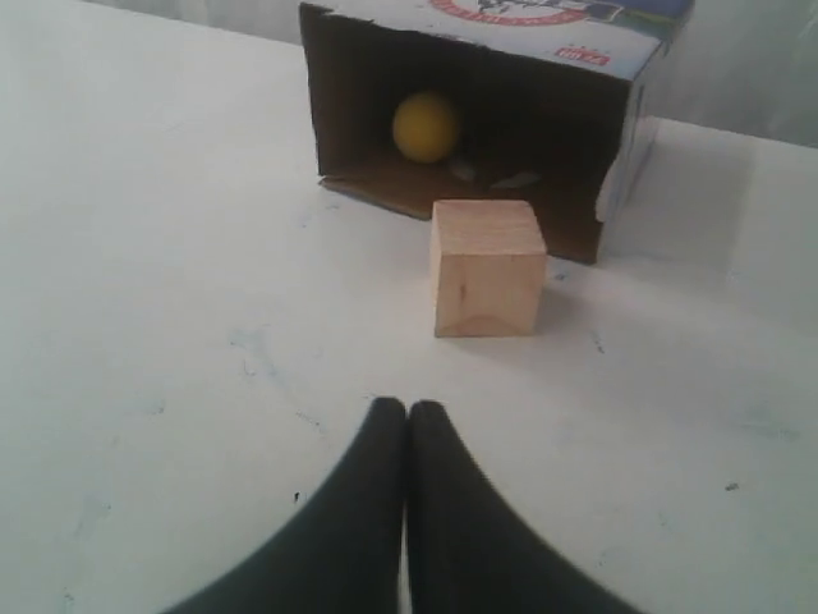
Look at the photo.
<question>Towing the yellow tennis ball and the cube at pixel [487, 242] away from the lens together, is the cube at pixel [487, 242] the trailing one?</question>
<answer>Yes.</answer>
<question>Measuring distance in pixels from the image's bottom edge, which of the cube at pixel [487, 242] or the yellow tennis ball is farther?</question>
<answer>The yellow tennis ball.</answer>
